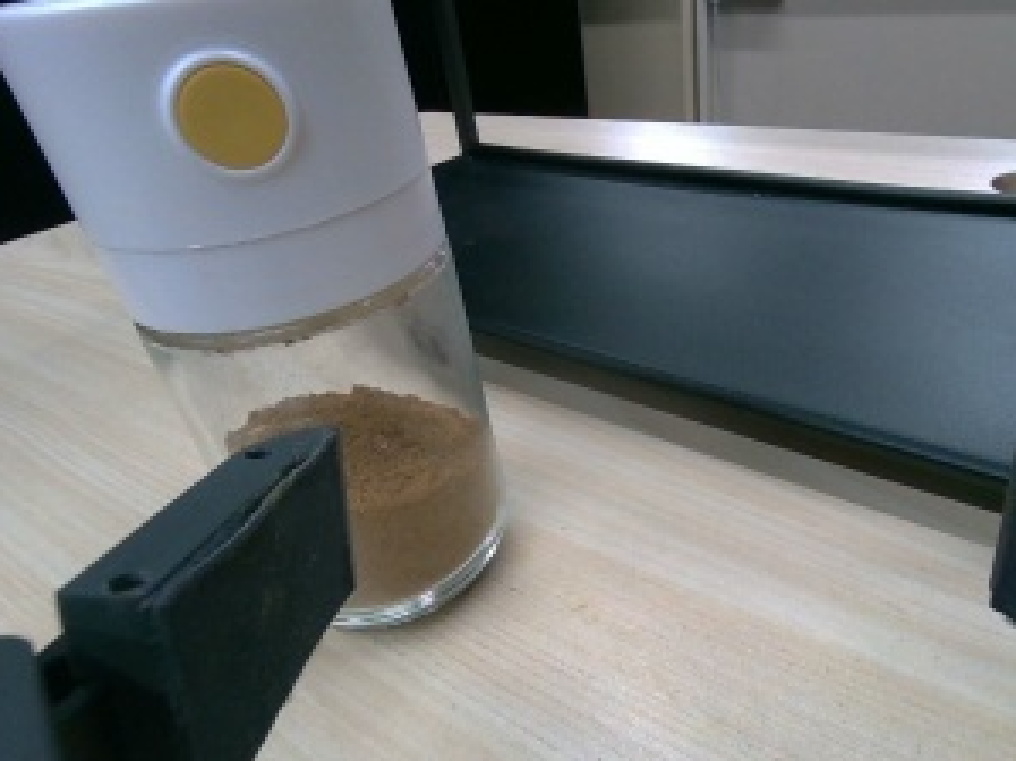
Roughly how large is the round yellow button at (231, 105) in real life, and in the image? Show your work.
Actual span ≈ 1.5 cm
Endpoints: (231, 62), (231, 168)
Apparent span = 168 - 62 = 106 px
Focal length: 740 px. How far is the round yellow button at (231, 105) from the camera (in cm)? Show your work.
Depth = focal length * actual span / apparent span = 740 * 1.5 / 106 = 10.5 cm
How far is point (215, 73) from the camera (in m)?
0.11
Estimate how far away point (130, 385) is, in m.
0.29
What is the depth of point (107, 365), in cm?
31.3
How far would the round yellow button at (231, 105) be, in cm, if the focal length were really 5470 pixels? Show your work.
Depth = focal length * actual span / apparent span = 5470 * 1.5 / 106 = 77.4 cm
